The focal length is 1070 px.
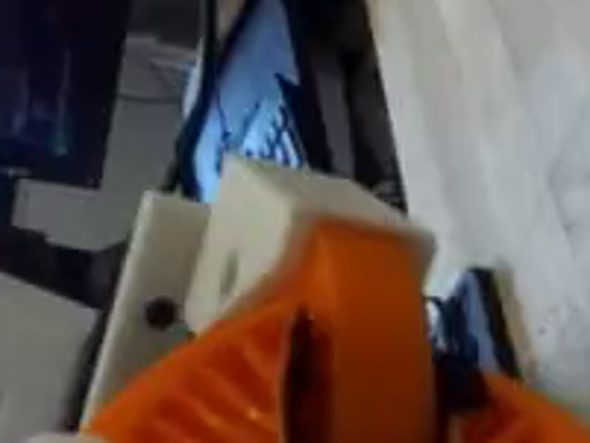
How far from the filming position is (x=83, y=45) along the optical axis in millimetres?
1925

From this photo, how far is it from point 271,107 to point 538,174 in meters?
0.390

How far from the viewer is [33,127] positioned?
1954 millimetres

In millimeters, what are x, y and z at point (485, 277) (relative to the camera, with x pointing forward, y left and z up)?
(499, -90, -26)

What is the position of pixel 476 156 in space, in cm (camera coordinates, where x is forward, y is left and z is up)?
(54.2, -9.2, 3.2)

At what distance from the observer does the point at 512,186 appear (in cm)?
49.8

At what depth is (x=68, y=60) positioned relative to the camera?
192.7 cm

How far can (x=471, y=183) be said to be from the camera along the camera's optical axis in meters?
0.545

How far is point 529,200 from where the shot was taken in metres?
0.478

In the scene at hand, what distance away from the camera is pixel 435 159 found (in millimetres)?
598

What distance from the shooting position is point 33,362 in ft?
0.887

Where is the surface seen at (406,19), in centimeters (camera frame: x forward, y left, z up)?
(68.4, -7.1, 12.7)

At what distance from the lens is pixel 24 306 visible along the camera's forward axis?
0.893 feet
